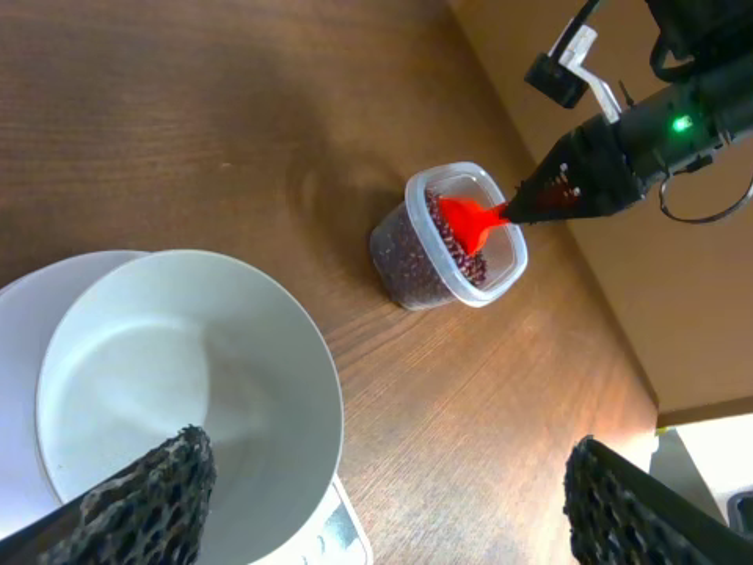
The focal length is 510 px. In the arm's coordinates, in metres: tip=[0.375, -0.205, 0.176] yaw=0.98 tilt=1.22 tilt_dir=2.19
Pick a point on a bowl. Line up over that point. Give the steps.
Bowl: pixel (187, 344)
Going straight down, the gripper lands at: (74, 557)
Error right in the picture ≈ 0.006 m
Error up in the picture ≈ 0.085 m
Picture right, in the arm's axes = (cos(yaw), sin(yaw)) = (cos(0.98), sin(0.98)) = (0.557, 0.830)
Picture up, in the arm's axes = (-sin(yaw), cos(yaw)) = (-0.830, 0.557)
Move = error right * picture right + error up * picture up = 0.006 * (0.557, 0.830) + 0.085 * (-0.830, 0.557) = (-0.067, 0.052) m
Goal = tip + move = (0.375, -0.205) + (-0.067, 0.052) = (0.308, -0.153) m
Distance to move = sqrt((-0.067)^2 + 0.052^2) = 0.085 m
Already lined up (within 0.02 m)? 0.085 >= 0.02, so no
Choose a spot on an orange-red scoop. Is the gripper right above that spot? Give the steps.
Orange-red scoop: pixel (469, 220)
Going straight down, the gripper lands at: (74, 557)
Error right in the picture ≈ 0.212 m
Error up in the picture ≈ 0.282 m
Picture right, in the arm's axes = (cos(yaw), sin(yaw)) = (cos(0.98), sin(0.98)) = (0.557, 0.830)
Picture up, in the arm's axes = (-sin(yaw), cos(yaw)) = (-0.830, 0.557)
Move = error right * picture right + error up * picture up = 0.212 * (0.557, 0.830) + 0.282 * (-0.830, 0.557) = (-0.116, 0.333) m
Goal = tip + move = (0.375, -0.205) + (-0.116, 0.333) = (0.259, 0.128) m
Distance to move = sqrt((-0.116)^2 + 0.333^2) = 0.353 m
Lined up (within 0.02 m)? 0.353 >= 0.02, so no
